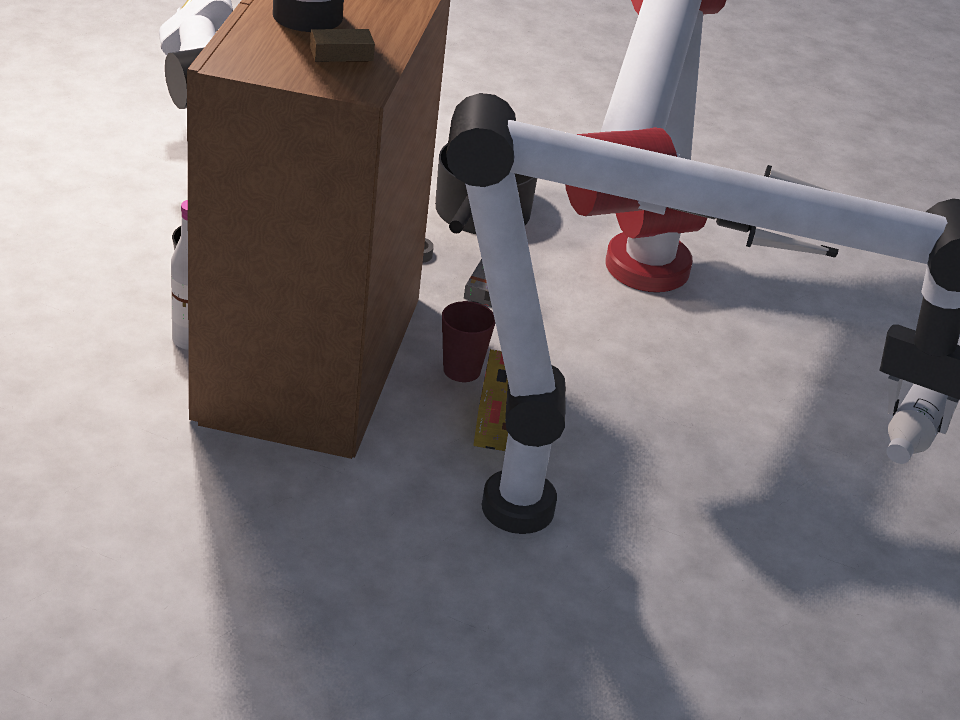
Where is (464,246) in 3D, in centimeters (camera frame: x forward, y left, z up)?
(255.8, 2.6, 18.7)

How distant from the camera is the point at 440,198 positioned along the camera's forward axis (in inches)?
102.47

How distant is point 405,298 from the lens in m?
2.279

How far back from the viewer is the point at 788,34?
335.0 cm

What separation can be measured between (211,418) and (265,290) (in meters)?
0.243

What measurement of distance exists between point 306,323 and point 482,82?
45.81 inches

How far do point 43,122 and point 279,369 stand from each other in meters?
0.944

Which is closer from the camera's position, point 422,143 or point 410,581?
point 410,581

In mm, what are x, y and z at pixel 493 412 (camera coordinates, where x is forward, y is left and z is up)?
(2122, -18, -72)

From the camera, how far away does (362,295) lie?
6.390 feet

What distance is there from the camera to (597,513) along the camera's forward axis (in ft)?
6.832

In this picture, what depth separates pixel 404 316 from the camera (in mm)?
2308

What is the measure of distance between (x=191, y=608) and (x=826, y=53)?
6.658 feet

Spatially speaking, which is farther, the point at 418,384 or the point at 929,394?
the point at 418,384

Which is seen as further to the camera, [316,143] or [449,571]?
[449,571]

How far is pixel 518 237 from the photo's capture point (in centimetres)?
178.6

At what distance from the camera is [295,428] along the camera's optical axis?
2101mm
